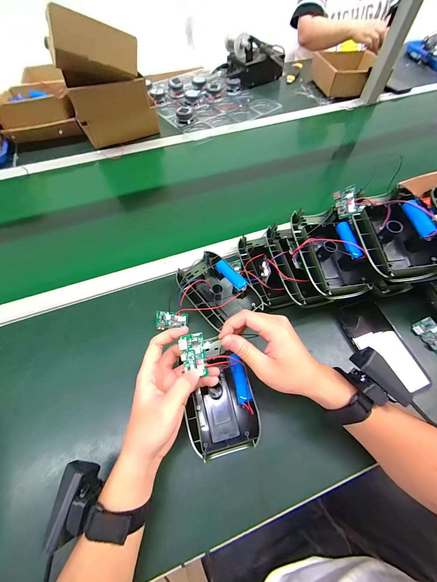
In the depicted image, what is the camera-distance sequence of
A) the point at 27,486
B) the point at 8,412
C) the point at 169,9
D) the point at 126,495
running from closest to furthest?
the point at 126,495
the point at 27,486
the point at 8,412
the point at 169,9

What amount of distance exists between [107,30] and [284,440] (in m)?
0.861

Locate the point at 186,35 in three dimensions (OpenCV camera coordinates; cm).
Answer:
(-23.0, -182.7, 171.3)

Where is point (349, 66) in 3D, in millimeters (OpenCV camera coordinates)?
(490, -843, 899)

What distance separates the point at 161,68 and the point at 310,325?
2.463 metres

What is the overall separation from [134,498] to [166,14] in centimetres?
257.5

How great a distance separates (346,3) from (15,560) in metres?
1.888

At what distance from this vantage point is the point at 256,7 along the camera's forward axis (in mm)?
1412

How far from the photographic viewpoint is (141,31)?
1.766 metres

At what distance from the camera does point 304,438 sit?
1.107 feet

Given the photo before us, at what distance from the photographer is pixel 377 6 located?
1.036 m

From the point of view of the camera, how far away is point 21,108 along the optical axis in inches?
25.49

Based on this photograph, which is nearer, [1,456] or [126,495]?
[126,495]

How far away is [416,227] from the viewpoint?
1.157ft

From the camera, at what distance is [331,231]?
40.6 cm

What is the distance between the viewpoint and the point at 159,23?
5.607 feet

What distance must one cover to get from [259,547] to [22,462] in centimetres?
38.7

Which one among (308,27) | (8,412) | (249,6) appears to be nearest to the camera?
(8,412)

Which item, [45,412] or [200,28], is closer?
[45,412]

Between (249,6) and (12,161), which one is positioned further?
(249,6)

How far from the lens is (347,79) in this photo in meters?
0.783

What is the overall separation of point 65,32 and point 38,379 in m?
0.675

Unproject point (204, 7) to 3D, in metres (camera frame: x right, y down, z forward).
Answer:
(-0.092, -1.824, 1.542)
